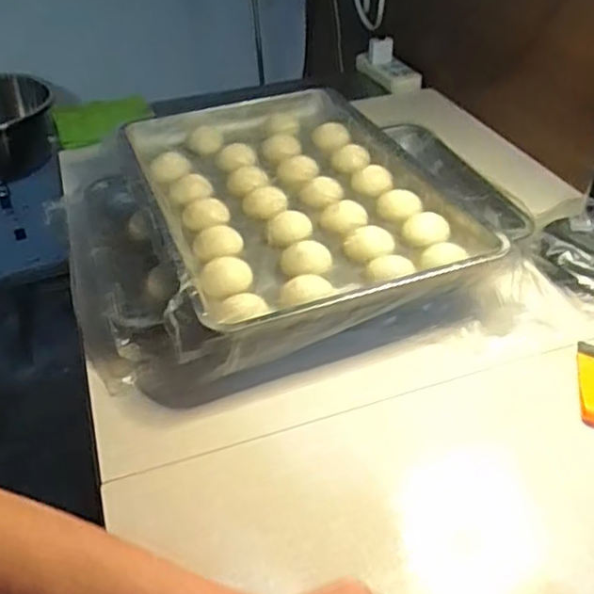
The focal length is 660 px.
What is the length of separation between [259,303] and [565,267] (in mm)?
434

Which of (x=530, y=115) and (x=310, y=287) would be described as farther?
(x=530, y=115)

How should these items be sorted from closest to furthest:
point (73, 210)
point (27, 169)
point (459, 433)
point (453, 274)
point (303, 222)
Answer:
point (459, 433)
point (453, 274)
point (303, 222)
point (73, 210)
point (27, 169)

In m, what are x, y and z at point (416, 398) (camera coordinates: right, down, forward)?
(0.135, 0.115, 0.740)

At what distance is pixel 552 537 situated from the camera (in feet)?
1.997

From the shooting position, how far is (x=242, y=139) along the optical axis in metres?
1.150

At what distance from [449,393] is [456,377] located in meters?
0.028

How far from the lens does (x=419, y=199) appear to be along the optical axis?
3.034 ft

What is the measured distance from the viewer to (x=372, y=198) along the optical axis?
100.3 cm

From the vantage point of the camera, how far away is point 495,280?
0.832 m

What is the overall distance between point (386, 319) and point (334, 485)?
0.242m

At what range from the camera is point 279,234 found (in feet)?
2.910

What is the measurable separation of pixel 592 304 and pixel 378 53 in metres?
1.063

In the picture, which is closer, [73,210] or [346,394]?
[346,394]

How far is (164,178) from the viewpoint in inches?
40.99

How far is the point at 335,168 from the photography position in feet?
3.501

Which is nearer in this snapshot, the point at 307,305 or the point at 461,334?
the point at 307,305

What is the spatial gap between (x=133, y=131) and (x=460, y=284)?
635 mm

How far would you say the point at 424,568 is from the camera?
0.588 m

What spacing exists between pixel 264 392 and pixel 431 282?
234 millimetres

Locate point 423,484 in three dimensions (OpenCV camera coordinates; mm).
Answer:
(126, 187, 656)

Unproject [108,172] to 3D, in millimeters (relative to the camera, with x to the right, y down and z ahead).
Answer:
(-315, -208, 1095)

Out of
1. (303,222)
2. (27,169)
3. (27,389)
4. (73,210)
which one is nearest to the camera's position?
(303,222)
